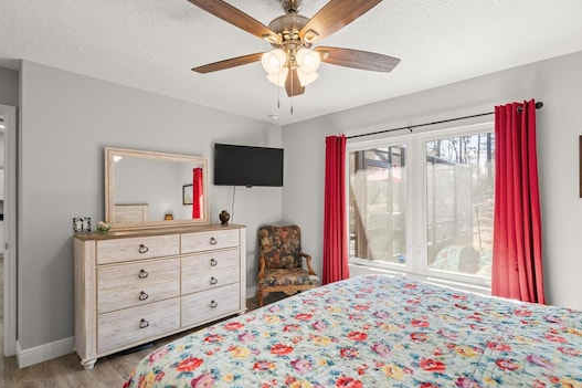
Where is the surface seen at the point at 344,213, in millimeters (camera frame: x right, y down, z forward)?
(662, 253, 3817)

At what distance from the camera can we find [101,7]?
184cm

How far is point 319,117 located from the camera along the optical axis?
4191 mm

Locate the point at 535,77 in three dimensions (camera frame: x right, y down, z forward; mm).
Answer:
(2045, -969, 2595)

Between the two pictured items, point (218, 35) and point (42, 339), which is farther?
point (42, 339)

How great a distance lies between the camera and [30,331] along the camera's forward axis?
249 centimetres

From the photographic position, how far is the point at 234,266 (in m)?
3.42

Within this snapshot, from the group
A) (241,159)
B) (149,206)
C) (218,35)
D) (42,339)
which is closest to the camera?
(218,35)

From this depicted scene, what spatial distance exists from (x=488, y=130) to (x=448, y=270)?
1.41m

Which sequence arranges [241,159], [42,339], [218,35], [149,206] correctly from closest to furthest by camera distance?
1. [218,35]
2. [42,339]
3. [149,206]
4. [241,159]

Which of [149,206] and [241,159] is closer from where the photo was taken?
[149,206]

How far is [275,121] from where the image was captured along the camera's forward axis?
4.45 m

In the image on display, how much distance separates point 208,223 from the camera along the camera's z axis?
3739 millimetres

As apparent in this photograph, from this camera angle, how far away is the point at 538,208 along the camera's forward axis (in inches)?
98.1

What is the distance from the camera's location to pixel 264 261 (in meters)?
3.90

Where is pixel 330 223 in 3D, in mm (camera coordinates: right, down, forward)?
(504, 383, 3873)

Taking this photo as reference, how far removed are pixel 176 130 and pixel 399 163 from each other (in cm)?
258

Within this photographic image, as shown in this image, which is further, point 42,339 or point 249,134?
point 249,134

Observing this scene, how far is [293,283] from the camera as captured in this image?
3.59m

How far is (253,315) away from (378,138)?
265cm

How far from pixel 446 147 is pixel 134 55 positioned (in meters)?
3.02

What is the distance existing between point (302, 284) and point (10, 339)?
2755 mm

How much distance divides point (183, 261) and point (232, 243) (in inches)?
23.8
